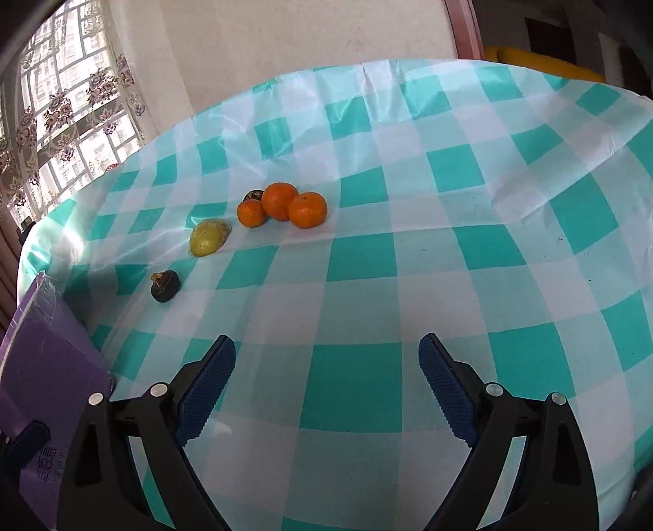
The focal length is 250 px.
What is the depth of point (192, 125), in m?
0.33
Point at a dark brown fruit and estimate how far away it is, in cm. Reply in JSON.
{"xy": [166, 282], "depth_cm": 23.0}
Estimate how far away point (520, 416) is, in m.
0.05
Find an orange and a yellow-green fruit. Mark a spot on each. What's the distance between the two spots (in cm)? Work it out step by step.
Orange: pixel (277, 196), depth ~ 26.2 cm
Yellow-green fruit: pixel (209, 235), depth ~ 27.9 cm
Gap across the image ~ 9.6 cm
Depth gap = 27.9 - 26.2 = 1.7 cm
Total distance = sqrt(gap across the image**2 + depth gap**2) = sqrt(9.6**2 + 1.7**2) = 9.7 cm
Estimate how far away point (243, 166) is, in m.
0.34
